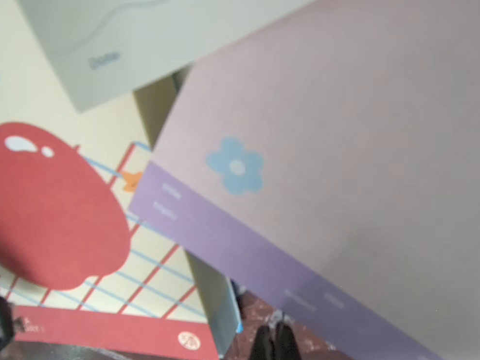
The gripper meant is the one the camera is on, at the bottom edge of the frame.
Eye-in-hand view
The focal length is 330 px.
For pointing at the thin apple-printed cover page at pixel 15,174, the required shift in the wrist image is up.
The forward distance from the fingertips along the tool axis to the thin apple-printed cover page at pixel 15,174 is 1.6 cm.
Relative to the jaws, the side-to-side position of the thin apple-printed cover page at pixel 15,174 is 7.2 cm left.
